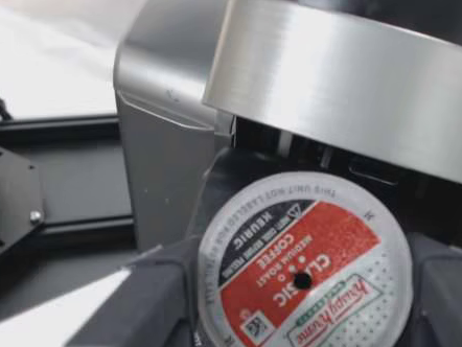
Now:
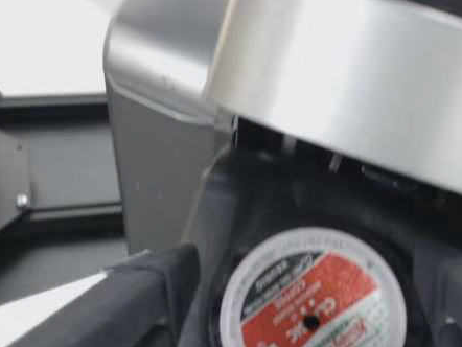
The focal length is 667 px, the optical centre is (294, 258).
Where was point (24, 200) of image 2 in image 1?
[37, 215]
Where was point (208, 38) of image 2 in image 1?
[206, 55]
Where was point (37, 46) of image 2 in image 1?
[44, 71]
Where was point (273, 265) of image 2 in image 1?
moved
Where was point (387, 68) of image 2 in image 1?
[354, 72]
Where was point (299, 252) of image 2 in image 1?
moved
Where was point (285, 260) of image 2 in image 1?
moved
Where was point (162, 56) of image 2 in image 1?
[166, 73]
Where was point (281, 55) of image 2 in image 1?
[267, 65]
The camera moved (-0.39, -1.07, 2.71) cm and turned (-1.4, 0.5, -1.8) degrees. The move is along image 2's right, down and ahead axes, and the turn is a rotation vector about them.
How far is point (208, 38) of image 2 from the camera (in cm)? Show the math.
Match in image 1: (206, 55)
Lens distortion: small
With the camera's turn undone = (206, 55) rotated by (1.4, -0.5, 1.8) degrees = (206, 34)
Parallax in y = 34 - 38 = -4 px, too small to triangulate
Depth ≈ 24.1 cm
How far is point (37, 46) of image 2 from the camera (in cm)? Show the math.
Match in image 1: (44, 71)
Lens distortion: small
With the camera's turn undone = (44, 71) rotated by (1.4, -0.5, 1.8) degrees = (42, 45)
Parallax in x = 42 - 37 = 5 px, too small to triangulate
Depth ≈ 77.7 cm
